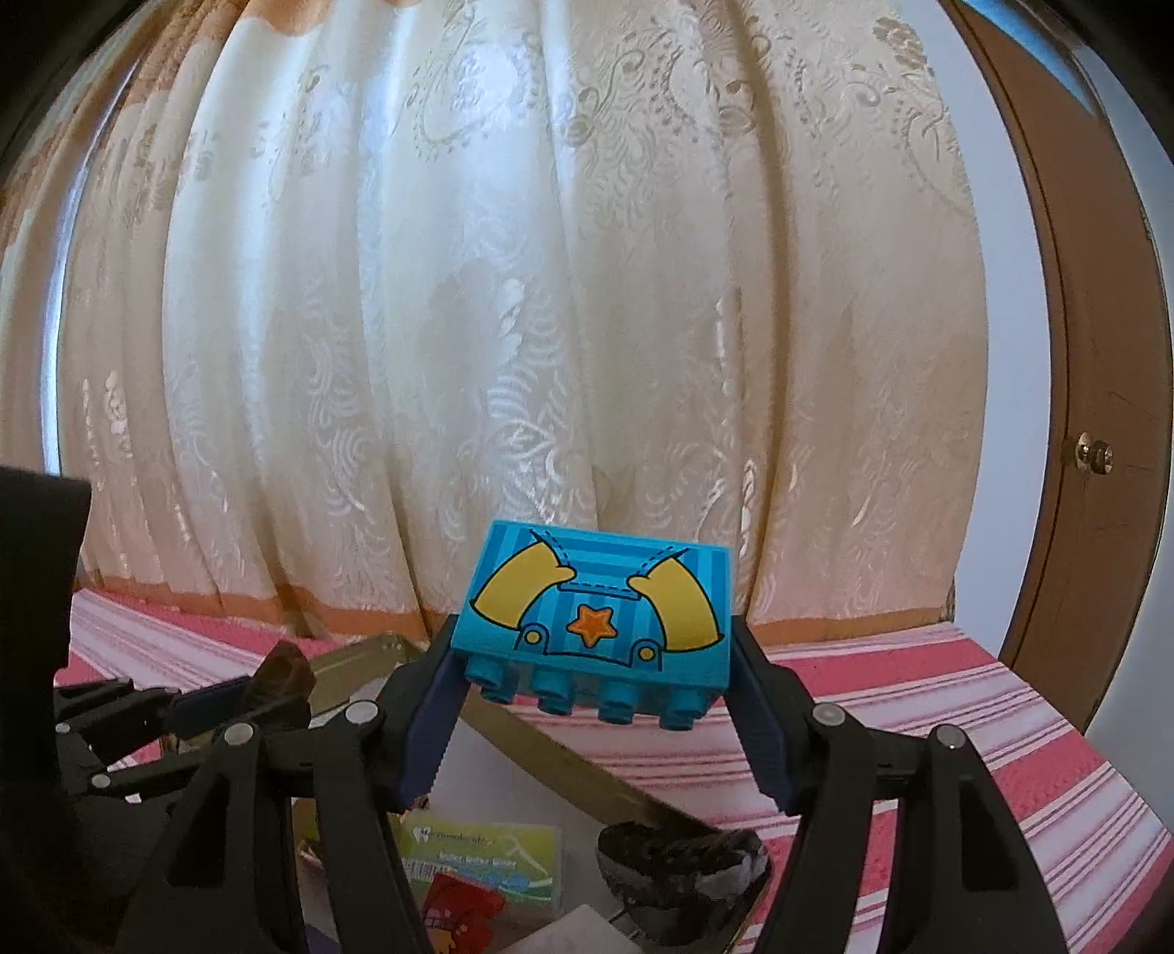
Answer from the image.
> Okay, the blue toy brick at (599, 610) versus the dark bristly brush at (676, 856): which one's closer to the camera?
The blue toy brick
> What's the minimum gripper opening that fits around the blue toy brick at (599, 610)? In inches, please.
1.7 inches
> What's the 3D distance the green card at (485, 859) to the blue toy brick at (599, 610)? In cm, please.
14.4 centimetres
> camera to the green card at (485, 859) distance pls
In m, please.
0.146 metres
